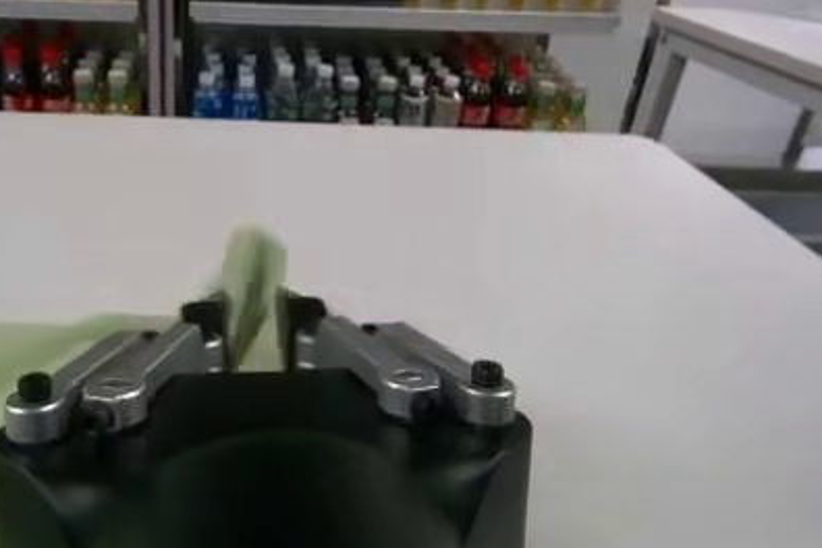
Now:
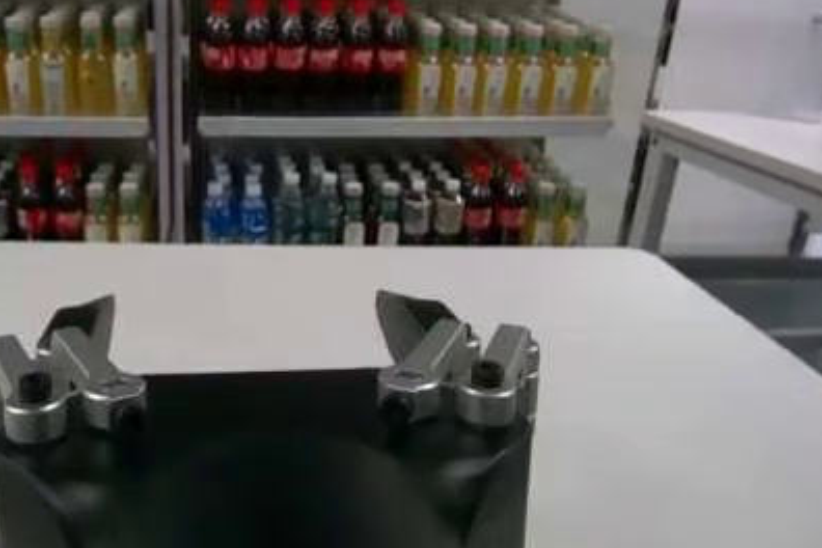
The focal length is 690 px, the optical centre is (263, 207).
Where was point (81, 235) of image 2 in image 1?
hidden
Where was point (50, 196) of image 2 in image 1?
[36, 82]
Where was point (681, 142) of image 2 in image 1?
[692, 39]
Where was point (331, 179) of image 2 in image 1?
[326, 72]
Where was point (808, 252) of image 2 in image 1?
[802, 165]
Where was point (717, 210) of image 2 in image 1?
[718, 116]
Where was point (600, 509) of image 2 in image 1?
[593, 377]
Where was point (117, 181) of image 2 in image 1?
[105, 69]
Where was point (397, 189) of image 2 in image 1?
[394, 85]
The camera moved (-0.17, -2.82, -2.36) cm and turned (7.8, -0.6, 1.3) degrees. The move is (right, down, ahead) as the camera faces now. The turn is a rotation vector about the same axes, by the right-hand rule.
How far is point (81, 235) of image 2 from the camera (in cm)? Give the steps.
In image 1: hidden, so can't triangulate
Estimated depth ~ 148.6 cm
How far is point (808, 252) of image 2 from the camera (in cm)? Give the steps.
In image 1: (802, 165)
Lens distortion: small
With the camera's turn undone = (802, 165) rotated by (-7.8, 0.6, -1.3) degrees = (814, 247)
Disparity in x = 814 - 808 = 6 px, too small to triangulate
Estimated depth ~ 238.6 cm
